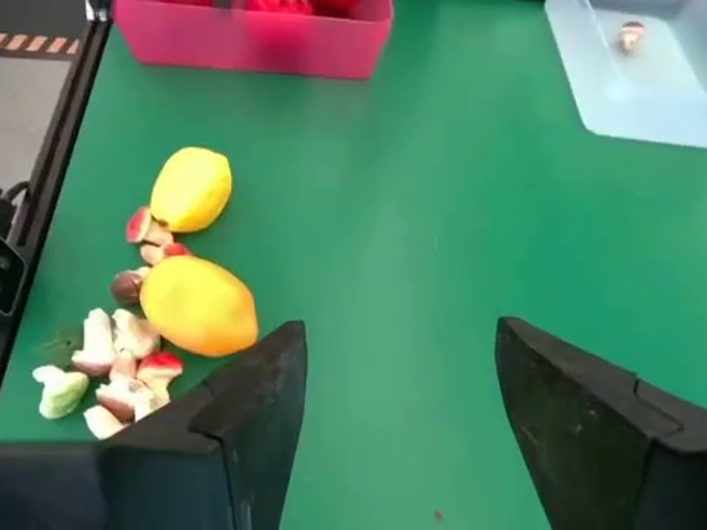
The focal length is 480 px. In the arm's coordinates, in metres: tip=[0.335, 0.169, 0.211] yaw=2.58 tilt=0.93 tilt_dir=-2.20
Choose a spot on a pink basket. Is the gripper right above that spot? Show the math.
Pink basket: at (187, 34)
Going straight down, the gripper lands at: (330, 487)
Gap right in the image ≈ -0.141 m
Gap up in the image ≈ 0.369 m
Image right, in the arm's axes = (cos(yaw), sin(yaw)) = (cos(2.58), sin(2.58)) = (-0.846, 0.533)
Image up, in the arm's axes = (-sin(yaw), cos(yaw)) = (-0.533, -0.846)
Move = gap right * image right + gap up * image up = -0.141 * (-0.846, 0.533) + 0.369 * (-0.533, -0.846) = (-0.077, -0.387) m
Target = tip + move = (0.335, 0.169) + (-0.077, -0.387) = (0.258, -0.218) m
Distance to move = sqrt((-0.077)^2 + (-0.387)^2) = 0.395 m
Lined up (within 0.02 m)? 0.395 >= 0.02, so no
